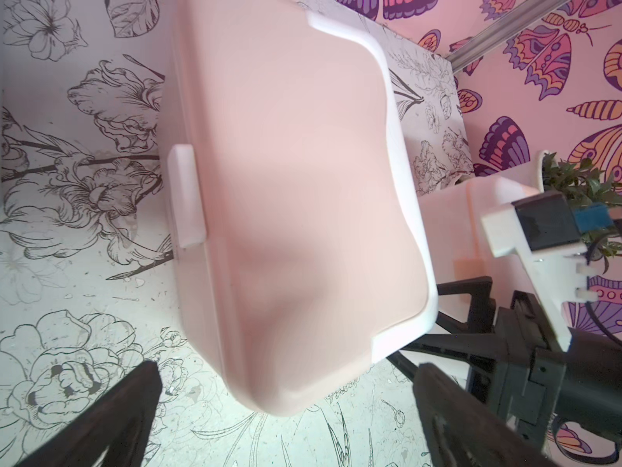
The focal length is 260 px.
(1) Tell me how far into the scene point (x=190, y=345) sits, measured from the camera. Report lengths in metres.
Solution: Its depth is about 0.226 m.
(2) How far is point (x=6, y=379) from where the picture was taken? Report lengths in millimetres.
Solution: That's 160 mm.
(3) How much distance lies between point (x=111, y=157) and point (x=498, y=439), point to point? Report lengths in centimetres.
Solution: About 28.4 cm, straight-line.
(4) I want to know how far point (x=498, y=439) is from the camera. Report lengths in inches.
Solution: It's roughly 2.6 in from the lens.
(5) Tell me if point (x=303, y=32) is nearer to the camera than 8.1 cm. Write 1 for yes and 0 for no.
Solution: 0
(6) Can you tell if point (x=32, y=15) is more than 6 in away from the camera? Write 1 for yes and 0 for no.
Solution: 1
